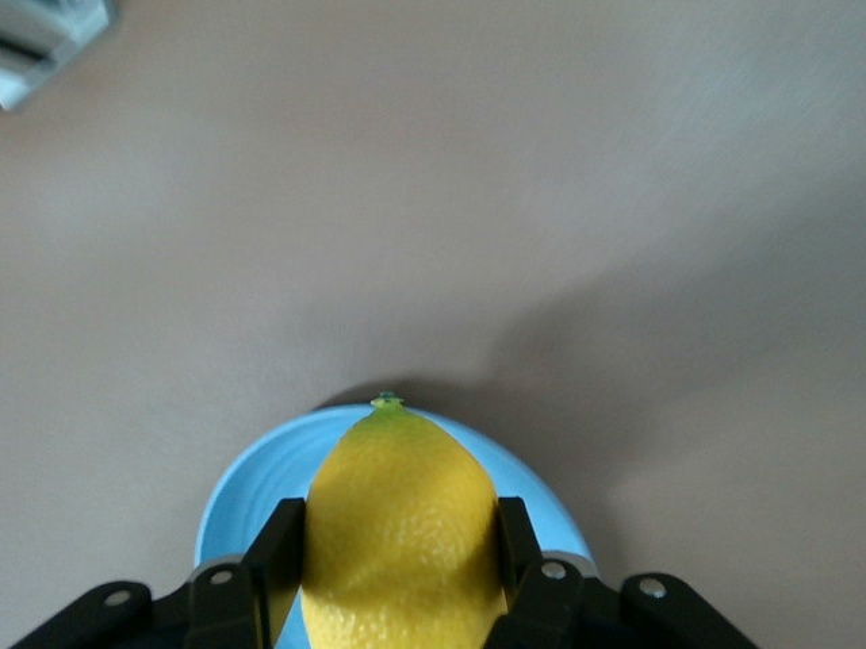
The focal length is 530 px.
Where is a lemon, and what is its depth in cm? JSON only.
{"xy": [401, 564], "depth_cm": 12.0}
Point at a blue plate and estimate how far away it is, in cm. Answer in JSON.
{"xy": [275, 469], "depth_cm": 24.5}
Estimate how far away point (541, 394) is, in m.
0.233
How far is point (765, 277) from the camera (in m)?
0.208
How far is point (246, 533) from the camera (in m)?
0.252
